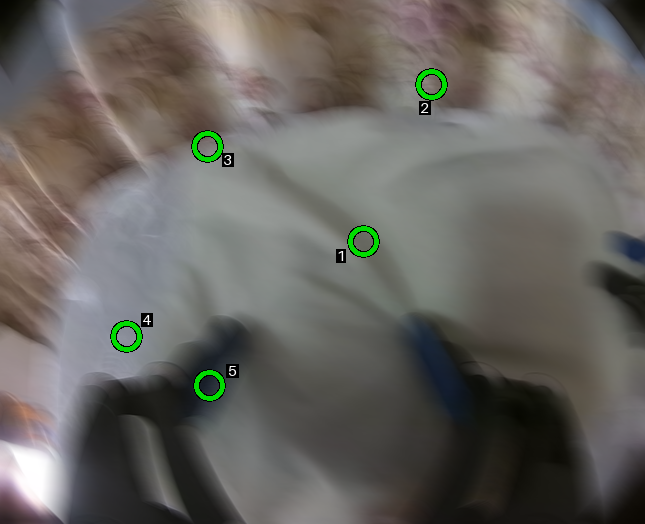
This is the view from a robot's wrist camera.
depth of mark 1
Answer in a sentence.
The distance between the lens and mark 1 is 12.6 centimetres.
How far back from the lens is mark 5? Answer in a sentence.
The depth of mark 5 is 7.6 centimetres.
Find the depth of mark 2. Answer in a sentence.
The estimated depth of mark 2 from the camera is 26.4 centimetres.
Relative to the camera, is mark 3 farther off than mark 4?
Yep.
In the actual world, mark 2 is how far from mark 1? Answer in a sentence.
Going straight from mark 2 to mark 1 covers 30.6 centimetres.
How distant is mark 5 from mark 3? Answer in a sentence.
distance from mark 3 to mark 5 is roughly 31.1 centimetres
